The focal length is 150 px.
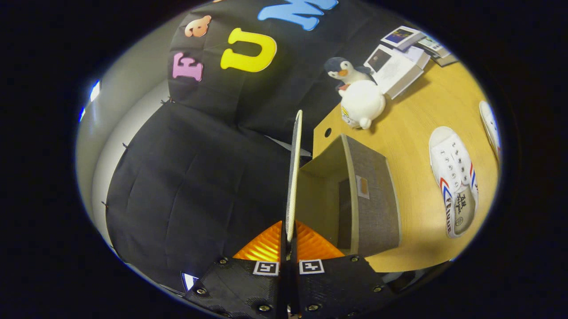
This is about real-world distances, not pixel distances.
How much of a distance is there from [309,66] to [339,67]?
292 millimetres

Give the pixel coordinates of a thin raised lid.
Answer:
(293, 177)

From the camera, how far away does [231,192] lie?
0.818m

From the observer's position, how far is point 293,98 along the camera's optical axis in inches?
31.14

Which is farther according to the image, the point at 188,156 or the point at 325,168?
the point at 188,156

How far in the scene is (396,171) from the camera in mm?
293

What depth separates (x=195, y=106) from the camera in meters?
0.947

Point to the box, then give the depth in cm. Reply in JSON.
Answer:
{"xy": [372, 199], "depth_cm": 20.9}

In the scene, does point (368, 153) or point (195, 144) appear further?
point (195, 144)

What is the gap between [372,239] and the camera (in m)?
0.166

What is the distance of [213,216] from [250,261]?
79.2cm

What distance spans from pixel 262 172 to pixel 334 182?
23.29 inches

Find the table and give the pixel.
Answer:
(412,133)

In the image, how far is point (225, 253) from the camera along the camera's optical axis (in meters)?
0.610

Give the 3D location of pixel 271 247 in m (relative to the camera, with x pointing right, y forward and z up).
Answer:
(-0.012, 0.092, -0.070)

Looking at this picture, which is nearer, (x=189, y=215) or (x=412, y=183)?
(x=412, y=183)

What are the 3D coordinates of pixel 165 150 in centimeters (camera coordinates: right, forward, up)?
(-82.8, 71.8, 11.4)

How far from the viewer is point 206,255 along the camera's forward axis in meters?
0.550

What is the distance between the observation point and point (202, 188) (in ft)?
2.450

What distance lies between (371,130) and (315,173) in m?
0.254
